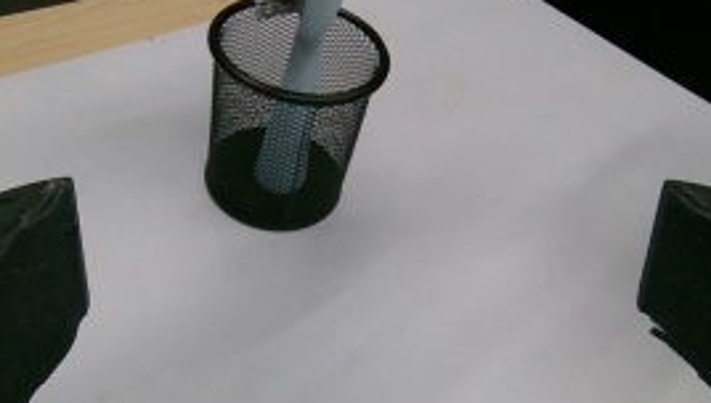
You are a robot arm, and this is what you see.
In the actual world, the spot at (x=460, y=176) is how far from the cup seen at (x=295, y=120)? I need it in centimetres. Leave out the unit.
16.3
how far away is the cup seen at (x=295, y=120) from the camera in this shot
I need it in centimetres. Leave out the unit.
26.6
I'm trying to figure out if the spot at (x=168, y=287) or the spot at (x=529, y=27) is closer to the camera. Which?
spot at (x=168, y=287)
Tell me the distance between the camera and the spot at (x=640, y=165). I need it in centimetres. Leave out the unit.
45.1
Ranking the spot at (x=189, y=274) and the spot at (x=460, y=176) by distance from the camera, which comes out farther?
spot at (x=460, y=176)
Any idea how far the spot at (x=439, y=314) is from the spot at (x=168, y=287)? I need it in centimetres. Leave out the unit.
14.3
depth of the spot at (x=80, y=136)
I need it in centimetres. Leave out the unit.
33.9
At what distance from the camera does the spot at (x=439, y=314) appear? I need it in centimetres. Leave out the unit.
31.4
